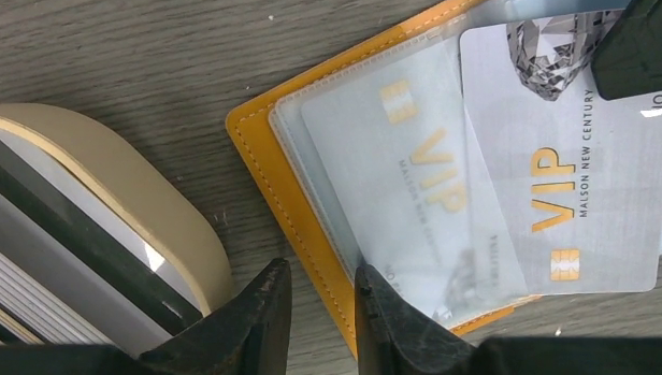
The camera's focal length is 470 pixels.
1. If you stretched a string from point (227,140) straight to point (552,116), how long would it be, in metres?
0.096 m.
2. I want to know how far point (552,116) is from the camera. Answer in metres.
0.133 m.
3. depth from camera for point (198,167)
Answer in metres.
0.146 m.
